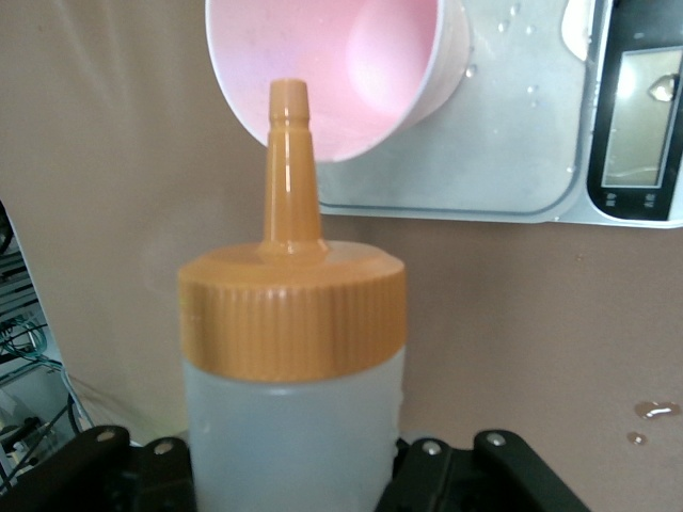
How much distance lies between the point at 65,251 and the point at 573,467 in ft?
1.652

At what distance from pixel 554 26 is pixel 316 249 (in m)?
0.141

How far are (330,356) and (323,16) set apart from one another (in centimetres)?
15.1

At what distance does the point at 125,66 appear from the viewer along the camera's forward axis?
1.032 feet

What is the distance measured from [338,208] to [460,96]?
0.280 ft

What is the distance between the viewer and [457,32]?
14.6 centimetres

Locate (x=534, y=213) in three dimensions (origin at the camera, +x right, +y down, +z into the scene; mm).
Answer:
(86, -20, 187)

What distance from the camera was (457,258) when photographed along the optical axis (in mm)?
248

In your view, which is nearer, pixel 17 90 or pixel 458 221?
pixel 458 221

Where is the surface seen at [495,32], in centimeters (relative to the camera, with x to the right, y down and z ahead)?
(6.2, -9.2, 16.8)

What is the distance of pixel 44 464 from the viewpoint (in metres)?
0.089

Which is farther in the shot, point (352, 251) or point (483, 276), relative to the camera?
point (483, 276)

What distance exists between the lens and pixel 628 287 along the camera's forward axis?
0.211 meters

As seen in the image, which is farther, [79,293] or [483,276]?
[79,293]

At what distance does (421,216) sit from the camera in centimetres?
21.1

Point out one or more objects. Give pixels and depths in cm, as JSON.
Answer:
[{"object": "sauce", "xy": [290, 420], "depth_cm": 7.9}, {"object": "pink cup", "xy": [367, 64], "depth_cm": 19.4}]

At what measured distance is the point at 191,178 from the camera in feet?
1.062

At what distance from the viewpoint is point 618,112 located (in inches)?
6.75
